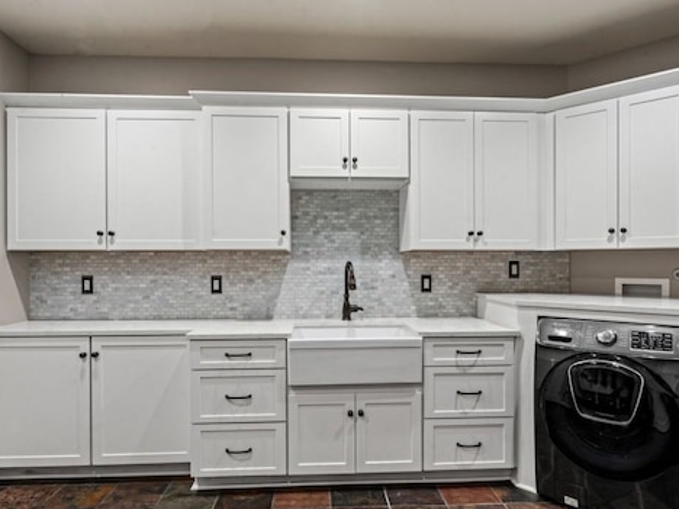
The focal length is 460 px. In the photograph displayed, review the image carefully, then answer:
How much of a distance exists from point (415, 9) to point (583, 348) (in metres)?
1.97

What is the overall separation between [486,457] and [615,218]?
154 cm

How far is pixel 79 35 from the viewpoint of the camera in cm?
279

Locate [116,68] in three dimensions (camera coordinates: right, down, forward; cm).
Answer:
(-147, -122, 305)

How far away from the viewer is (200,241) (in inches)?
110

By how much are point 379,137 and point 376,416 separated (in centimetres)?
163

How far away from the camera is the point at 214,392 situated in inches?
97.6

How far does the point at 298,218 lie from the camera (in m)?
3.11

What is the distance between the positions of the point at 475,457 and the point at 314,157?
1.95 meters

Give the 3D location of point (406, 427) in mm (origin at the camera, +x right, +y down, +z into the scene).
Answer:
(368, 940, 2507)

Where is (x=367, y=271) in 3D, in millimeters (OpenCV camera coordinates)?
(194, 119, 3146)

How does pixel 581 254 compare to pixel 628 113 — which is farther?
pixel 581 254

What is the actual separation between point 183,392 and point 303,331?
30.3 inches

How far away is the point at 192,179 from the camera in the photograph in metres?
2.83

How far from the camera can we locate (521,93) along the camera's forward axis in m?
3.21

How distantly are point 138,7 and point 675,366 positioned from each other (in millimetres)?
3168

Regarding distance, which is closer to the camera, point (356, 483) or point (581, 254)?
point (356, 483)

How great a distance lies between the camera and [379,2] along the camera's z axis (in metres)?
2.44

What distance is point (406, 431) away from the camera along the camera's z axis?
2.51 metres

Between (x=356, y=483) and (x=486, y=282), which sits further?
(x=486, y=282)

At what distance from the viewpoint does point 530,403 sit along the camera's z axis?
2477 millimetres
